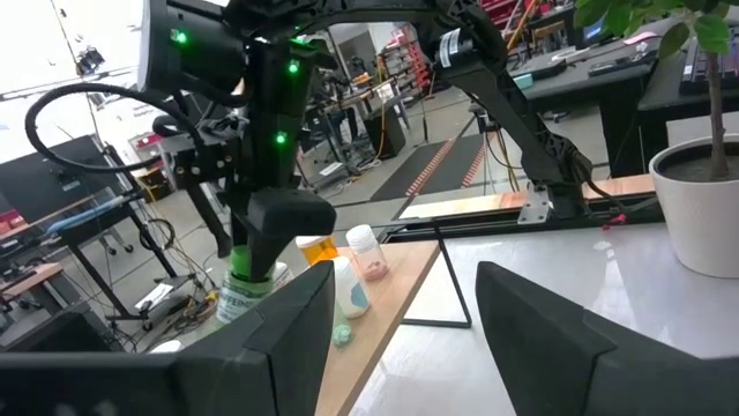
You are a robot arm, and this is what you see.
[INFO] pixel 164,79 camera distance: 25.7 cm.
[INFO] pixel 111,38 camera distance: 375.0 cm.
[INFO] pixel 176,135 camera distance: 29.6 cm.
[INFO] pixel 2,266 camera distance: 242.6 cm.
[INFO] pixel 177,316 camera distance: 287.5 cm.
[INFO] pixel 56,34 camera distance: 350.9 cm.
